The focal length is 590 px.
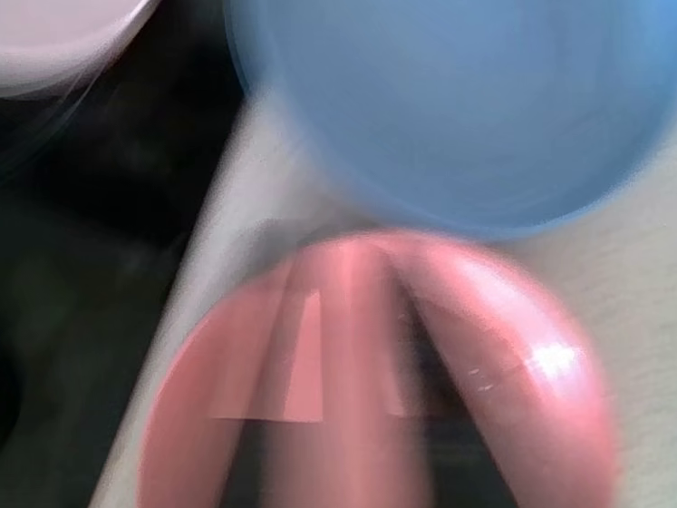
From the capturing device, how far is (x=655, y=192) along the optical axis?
0.308 metres

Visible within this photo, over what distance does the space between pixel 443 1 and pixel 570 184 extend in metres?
0.105

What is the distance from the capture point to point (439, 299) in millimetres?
275

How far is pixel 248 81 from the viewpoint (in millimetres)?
266

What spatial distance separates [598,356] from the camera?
0.980 ft

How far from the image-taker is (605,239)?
301 millimetres

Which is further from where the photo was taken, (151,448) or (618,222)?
(618,222)

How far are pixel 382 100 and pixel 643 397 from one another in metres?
0.196

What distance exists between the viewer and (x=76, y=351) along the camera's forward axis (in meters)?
0.243

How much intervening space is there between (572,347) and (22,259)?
247 millimetres

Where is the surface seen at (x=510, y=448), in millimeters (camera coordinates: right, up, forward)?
(81, -92, 283)

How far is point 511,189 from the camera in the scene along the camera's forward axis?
10.90 inches

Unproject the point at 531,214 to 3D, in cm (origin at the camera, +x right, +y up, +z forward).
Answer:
(8.5, 1.7, 27.0)

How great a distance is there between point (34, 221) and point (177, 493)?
130 millimetres

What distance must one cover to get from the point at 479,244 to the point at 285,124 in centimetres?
10.6

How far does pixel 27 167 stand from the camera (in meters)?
0.242

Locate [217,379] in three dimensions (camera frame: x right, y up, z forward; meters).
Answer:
(-0.051, -0.052, 0.240)

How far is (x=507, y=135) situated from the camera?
0.287 m

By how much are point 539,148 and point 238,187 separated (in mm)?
142
